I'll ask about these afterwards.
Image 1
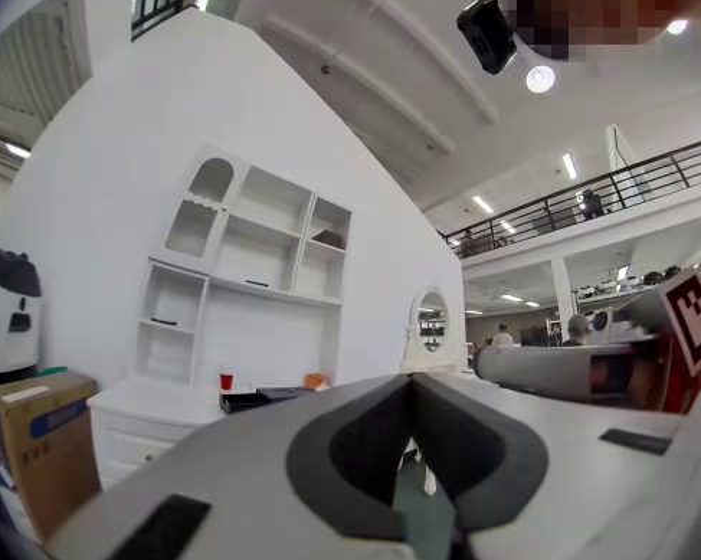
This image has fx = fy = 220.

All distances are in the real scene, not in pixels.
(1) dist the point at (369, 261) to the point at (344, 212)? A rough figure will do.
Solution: 0.4 m.
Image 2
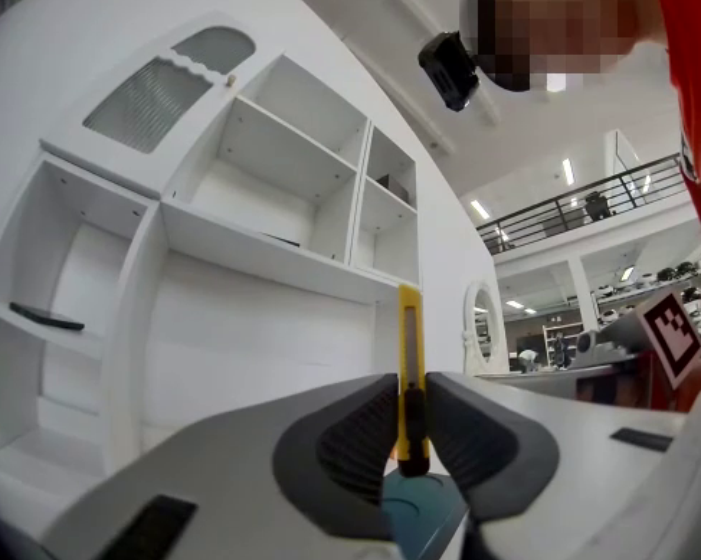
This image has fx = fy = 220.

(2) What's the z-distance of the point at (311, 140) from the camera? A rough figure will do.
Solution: 0.5 m.
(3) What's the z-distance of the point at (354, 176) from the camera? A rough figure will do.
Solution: 0.6 m.
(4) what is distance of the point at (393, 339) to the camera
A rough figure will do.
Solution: 0.7 m.
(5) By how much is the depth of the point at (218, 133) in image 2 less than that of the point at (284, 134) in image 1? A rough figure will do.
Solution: 1.0 m.
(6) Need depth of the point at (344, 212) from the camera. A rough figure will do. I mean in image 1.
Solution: 1.3 m.
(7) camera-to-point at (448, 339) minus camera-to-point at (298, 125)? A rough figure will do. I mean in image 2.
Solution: 0.3 m.
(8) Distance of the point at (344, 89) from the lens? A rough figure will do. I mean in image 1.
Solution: 3.5 m.
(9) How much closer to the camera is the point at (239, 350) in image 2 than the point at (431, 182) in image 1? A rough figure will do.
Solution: 4.4 m.
